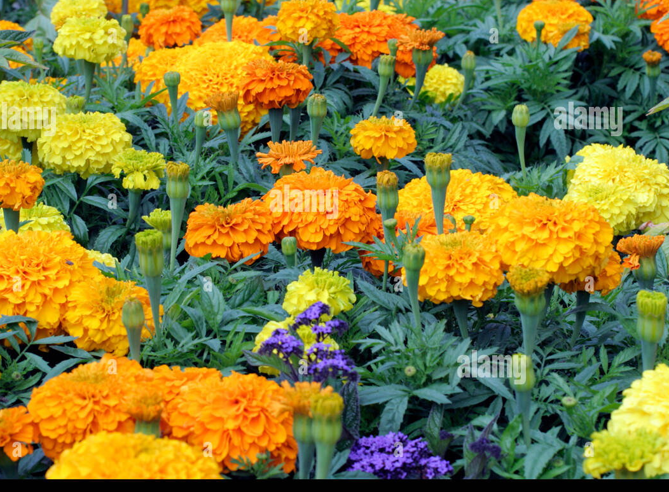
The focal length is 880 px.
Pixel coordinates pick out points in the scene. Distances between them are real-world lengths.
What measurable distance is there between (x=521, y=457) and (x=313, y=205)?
92 cm

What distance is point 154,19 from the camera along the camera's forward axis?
3.86 meters

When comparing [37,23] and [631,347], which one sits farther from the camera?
[37,23]

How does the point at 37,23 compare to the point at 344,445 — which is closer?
the point at 344,445

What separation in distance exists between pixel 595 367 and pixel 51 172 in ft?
6.15

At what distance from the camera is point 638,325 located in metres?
1.98

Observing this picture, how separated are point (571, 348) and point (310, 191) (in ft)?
2.75

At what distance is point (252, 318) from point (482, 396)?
660 millimetres

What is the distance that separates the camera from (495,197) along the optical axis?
272 centimetres

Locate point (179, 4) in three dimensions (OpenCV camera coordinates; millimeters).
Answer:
(-780, -1213, 4363)

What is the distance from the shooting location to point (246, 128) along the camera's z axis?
3279 millimetres

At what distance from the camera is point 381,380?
219 centimetres

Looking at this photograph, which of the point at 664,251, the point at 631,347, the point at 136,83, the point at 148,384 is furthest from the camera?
the point at 136,83

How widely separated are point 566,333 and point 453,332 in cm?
32

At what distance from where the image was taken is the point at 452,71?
3.71 meters

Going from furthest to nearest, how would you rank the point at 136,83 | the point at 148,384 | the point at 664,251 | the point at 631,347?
the point at 136,83 > the point at 664,251 > the point at 631,347 > the point at 148,384

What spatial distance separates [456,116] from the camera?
143 inches

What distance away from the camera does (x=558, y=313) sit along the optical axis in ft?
8.05

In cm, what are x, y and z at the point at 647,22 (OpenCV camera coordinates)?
(139, -99, 393)

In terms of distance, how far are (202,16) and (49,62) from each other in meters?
0.88

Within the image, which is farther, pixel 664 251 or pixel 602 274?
pixel 664 251

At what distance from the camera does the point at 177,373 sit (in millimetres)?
2007

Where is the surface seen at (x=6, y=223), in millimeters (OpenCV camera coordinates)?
(-956, -66, 2522)
